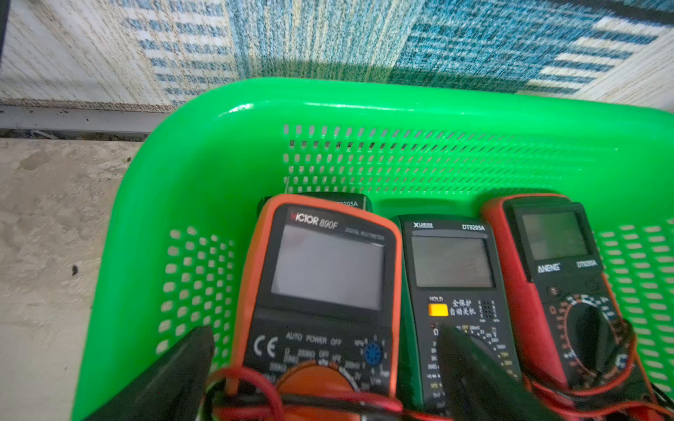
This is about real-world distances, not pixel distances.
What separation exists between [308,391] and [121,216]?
9.7 cm

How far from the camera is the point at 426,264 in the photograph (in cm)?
16.7

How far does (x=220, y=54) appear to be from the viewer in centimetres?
17.6

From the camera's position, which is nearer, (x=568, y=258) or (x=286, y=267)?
(x=286, y=267)

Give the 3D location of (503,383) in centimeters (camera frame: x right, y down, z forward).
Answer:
(5.2, 5.0, 7.0)

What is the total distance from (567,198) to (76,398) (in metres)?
0.317

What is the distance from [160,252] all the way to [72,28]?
0.548 feet

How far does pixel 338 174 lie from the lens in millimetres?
170

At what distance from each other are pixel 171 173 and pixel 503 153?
202mm

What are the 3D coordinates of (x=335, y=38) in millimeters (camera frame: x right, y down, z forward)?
(5, -112, 170)

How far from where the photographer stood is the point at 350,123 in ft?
0.430

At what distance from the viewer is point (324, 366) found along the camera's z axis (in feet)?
0.320

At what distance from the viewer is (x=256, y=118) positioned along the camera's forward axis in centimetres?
12.1

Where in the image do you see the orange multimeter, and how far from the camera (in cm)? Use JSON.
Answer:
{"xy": [321, 284], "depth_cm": 10.7}

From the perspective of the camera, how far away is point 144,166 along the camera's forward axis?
9.9cm

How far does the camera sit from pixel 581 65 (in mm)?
199

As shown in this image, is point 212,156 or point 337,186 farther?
point 337,186

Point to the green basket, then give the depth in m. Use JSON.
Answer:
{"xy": [328, 102], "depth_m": 0.120}

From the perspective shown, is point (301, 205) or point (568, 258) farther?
point (568, 258)
